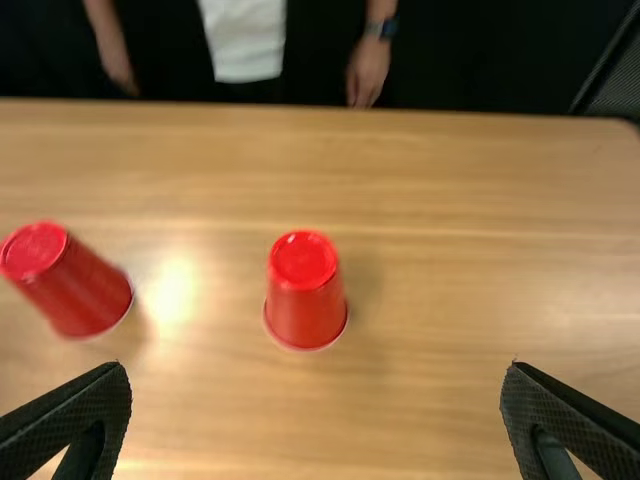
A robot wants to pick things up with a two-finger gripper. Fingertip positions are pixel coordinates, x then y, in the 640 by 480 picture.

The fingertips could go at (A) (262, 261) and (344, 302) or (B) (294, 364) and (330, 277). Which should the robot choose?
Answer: A

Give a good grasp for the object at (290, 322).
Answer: [[257, 287], [350, 283]]

